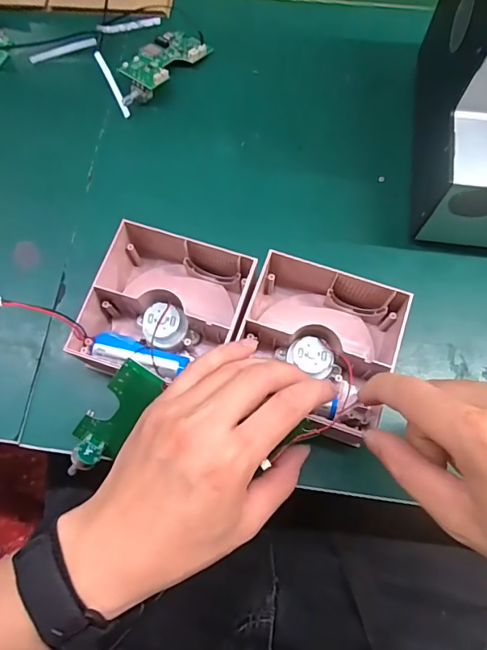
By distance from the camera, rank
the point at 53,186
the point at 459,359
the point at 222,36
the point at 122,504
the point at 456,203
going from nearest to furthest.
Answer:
the point at 122,504, the point at 456,203, the point at 459,359, the point at 53,186, the point at 222,36

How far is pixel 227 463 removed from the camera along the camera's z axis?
0.221m

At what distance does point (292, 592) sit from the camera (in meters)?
0.412

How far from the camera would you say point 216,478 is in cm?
22.1

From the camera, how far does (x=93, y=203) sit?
1.224 ft

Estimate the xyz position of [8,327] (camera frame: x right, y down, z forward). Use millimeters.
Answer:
(-177, 2, 342)

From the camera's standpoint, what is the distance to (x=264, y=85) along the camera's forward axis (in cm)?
40.2

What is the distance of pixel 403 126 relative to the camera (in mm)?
383

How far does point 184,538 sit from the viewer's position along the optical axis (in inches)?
8.65

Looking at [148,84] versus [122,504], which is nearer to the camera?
[122,504]

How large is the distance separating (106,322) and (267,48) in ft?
0.953

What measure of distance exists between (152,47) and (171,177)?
0.125m

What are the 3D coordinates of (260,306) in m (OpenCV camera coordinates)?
(0.013, -0.014, 0.345)

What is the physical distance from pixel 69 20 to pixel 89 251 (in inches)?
9.75

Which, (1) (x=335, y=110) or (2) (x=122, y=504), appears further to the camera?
(1) (x=335, y=110)

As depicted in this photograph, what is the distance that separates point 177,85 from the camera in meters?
0.406

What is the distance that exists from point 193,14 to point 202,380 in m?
0.371

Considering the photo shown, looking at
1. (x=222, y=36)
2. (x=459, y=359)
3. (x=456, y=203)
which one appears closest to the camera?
(x=456, y=203)

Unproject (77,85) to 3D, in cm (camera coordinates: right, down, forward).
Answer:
(-15.0, -21.5, 40.9)

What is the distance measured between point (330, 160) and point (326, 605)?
1.270 ft

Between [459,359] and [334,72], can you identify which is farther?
[334,72]

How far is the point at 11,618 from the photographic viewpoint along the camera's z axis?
0.770 feet

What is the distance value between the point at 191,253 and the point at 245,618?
0.329 metres
